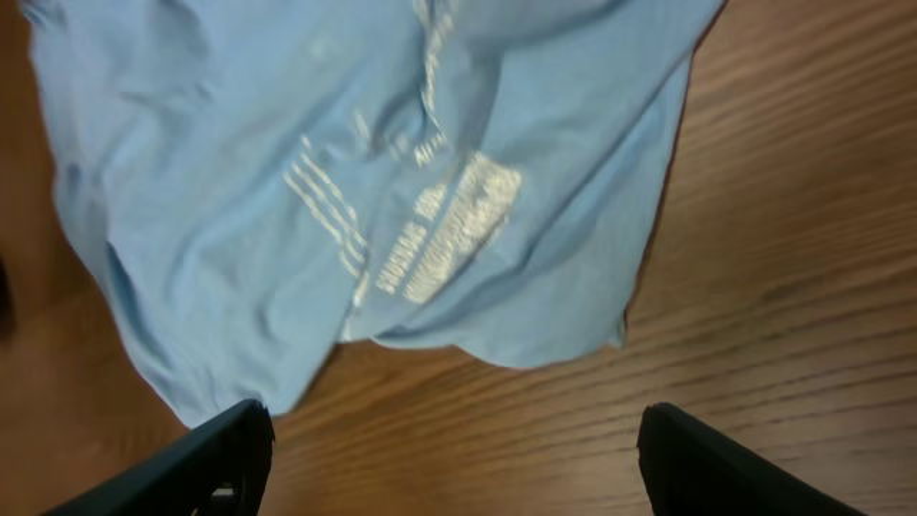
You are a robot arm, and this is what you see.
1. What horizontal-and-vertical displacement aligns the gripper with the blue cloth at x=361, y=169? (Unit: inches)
left: 2.2 in, up: 0.1 in
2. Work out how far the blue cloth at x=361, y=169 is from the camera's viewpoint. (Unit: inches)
10.9 in
